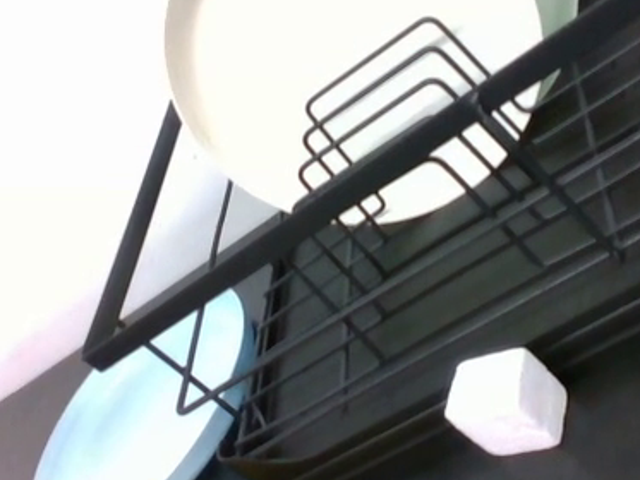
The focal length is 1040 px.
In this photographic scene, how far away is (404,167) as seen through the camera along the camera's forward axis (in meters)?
0.397

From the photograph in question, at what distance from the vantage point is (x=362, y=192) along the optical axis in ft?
1.338

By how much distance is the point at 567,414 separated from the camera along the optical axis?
0.415m

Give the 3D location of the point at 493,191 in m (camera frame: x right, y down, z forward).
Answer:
(0.089, -0.025, 0.531)

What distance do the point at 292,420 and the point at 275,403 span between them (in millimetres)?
27

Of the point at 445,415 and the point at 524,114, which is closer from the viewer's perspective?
the point at 445,415

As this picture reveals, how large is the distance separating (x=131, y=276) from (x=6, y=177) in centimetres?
30.1

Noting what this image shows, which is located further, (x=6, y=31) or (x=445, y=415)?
(x=6, y=31)

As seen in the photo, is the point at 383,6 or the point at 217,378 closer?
the point at 383,6

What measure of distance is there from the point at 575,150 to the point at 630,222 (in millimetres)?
84

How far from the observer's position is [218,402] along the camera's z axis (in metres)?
0.539

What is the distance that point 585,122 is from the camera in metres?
0.520

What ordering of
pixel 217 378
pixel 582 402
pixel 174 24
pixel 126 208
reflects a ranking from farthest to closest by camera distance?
pixel 126 208, pixel 217 378, pixel 174 24, pixel 582 402

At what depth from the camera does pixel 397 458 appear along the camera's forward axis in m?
0.468

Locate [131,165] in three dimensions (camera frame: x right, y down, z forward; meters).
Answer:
(-0.135, -0.054, 0.752)

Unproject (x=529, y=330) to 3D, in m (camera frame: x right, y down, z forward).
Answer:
(0.091, 0.039, 0.447)

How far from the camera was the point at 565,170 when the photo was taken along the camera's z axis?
50.9cm

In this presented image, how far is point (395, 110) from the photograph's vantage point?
1.748 feet

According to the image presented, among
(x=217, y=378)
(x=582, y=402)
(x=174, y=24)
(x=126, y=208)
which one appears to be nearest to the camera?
(x=582, y=402)

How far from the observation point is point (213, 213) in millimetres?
771

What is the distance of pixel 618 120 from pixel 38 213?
447 millimetres

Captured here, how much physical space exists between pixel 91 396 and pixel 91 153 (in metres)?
0.172

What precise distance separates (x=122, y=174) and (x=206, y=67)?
0.248 m
